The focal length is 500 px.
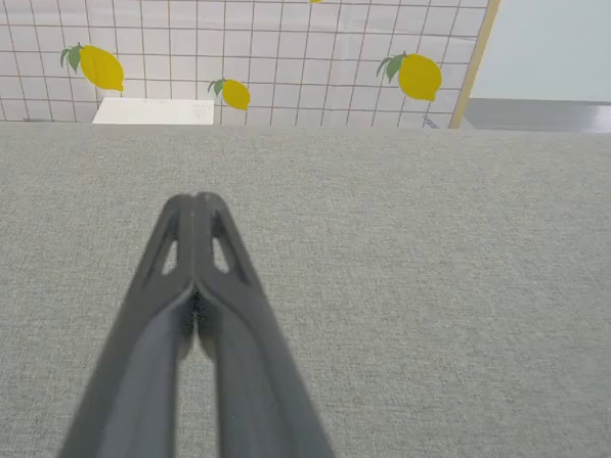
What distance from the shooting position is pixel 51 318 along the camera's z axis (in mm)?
251

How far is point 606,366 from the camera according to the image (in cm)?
28.9

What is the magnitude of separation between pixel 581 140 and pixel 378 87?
518 mm

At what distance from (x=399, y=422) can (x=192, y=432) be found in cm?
9.2

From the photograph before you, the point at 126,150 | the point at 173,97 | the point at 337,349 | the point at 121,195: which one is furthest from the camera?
the point at 173,97

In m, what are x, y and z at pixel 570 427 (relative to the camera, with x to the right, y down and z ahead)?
(0.113, 0.086, 0.260)

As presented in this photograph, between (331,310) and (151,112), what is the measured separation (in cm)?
68.1

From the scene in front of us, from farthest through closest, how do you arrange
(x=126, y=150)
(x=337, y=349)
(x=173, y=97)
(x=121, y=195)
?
1. (x=173, y=97)
2. (x=126, y=150)
3. (x=121, y=195)
4. (x=337, y=349)

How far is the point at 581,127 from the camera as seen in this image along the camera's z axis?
129.8 cm

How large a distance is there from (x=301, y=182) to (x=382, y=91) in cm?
65.5

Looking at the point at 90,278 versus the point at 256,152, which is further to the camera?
the point at 256,152

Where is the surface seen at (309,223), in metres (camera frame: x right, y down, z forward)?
(0.002, -0.004, 0.340)

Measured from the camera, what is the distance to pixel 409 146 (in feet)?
1.45

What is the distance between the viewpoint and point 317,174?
388mm

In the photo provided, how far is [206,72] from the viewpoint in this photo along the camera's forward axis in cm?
89.4

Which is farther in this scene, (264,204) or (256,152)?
(256,152)

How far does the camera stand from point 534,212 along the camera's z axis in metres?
0.38

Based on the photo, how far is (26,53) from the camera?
0.81m

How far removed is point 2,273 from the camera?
26.7 centimetres

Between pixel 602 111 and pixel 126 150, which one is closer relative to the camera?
pixel 126 150

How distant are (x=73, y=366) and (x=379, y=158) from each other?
0.925 ft

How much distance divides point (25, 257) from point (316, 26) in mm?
727

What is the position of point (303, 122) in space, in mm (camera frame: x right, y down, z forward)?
(-4, -211, 993)
